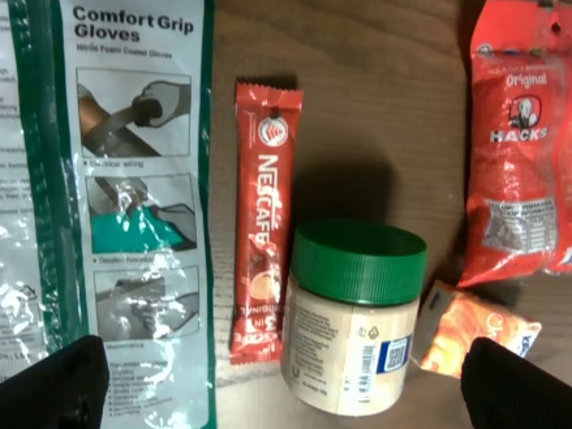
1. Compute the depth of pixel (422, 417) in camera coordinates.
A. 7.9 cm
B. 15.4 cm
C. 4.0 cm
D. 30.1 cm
D. 30.1 cm
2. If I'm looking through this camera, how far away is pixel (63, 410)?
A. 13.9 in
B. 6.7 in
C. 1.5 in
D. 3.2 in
D. 3.2 in
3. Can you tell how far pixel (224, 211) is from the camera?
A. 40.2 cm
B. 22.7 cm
B. 22.7 cm
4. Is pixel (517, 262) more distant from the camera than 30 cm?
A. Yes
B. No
B. No
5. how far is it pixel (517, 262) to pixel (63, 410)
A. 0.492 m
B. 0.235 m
B. 0.235 m
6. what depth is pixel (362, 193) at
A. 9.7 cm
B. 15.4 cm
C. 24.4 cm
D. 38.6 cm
C. 24.4 cm
